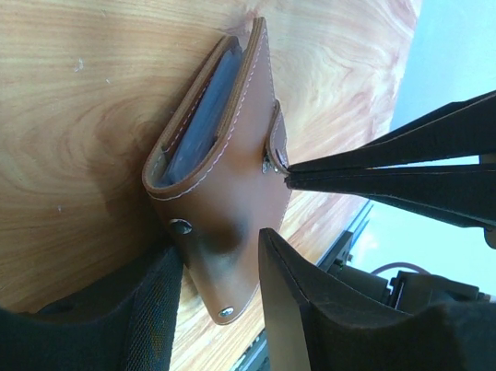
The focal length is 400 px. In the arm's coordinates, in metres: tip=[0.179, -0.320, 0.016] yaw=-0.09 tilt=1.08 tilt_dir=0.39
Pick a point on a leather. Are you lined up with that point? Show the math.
Leather: at (231, 196)
Going straight down, the gripper lands at: (216, 235)
Error right in the picture ≈ -0.009 m, after correcting for the viewing angle (in raw pixels, the point is right of the landing spot)
Error up in the picture ≈ 0.024 m
Picture right, in the arm's axes = (cos(yaw), sin(yaw)) = (cos(-0.09), sin(-0.09)) = (0.996, -0.090)
Picture up, in the arm's axes = (-sin(yaw), cos(yaw)) = (0.090, 0.996)
Move = error right × picture right + error up × picture up = -0.009 × (0.996, -0.090) + 0.024 × (0.090, 0.996) = (-0.007, 0.025) m
New position = tip + move = (0.179, -0.320) + (-0.007, 0.025) = (0.172, -0.295) m
Length of the move = √((-0.007)² + 0.025²) = 0.026 m
Lined up (within 0.02 m)? 0.026 ≥ 0.02, so no
